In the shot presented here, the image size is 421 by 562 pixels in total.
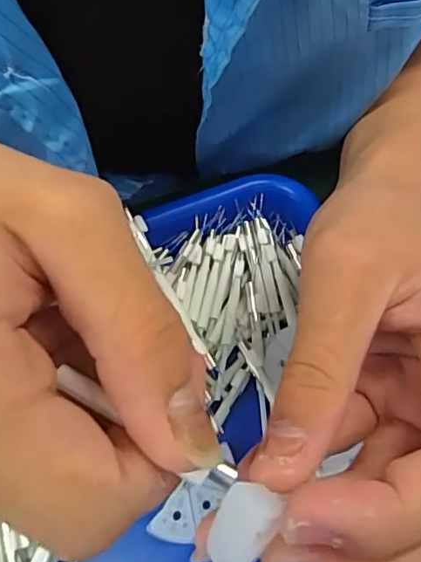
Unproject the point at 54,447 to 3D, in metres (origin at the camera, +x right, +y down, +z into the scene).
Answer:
(-0.028, 0.030, 0.119)

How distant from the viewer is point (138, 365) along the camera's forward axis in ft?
0.412

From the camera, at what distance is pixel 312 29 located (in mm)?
202

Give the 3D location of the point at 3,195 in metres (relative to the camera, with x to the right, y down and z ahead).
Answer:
(-0.046, -0.021, 0.132)

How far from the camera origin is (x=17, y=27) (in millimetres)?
172

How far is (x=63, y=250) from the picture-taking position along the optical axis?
5.16 inches

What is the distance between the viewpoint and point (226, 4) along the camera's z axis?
0.170m

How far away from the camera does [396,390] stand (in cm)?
17.7

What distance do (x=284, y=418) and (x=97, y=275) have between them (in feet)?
0.193

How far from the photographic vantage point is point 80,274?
13.0cm

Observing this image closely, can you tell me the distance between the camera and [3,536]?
23.5 cm

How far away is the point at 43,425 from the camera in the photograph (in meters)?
0.119

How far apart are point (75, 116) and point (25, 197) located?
88 millimetres

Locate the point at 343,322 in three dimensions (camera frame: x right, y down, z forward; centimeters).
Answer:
(3.7, 1.0, 14.8)
